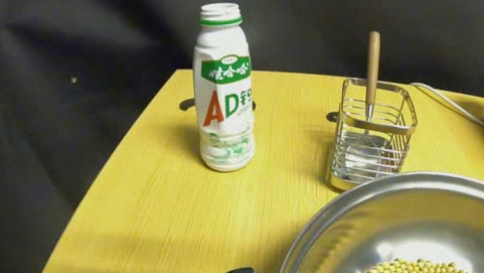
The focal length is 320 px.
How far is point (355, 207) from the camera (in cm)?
23.3
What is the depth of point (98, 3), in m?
0.466
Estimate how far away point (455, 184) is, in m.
0.249
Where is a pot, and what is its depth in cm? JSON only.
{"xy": [424, 215], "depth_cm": 26.9}
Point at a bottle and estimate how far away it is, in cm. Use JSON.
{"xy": [222, 58], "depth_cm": 26.4}
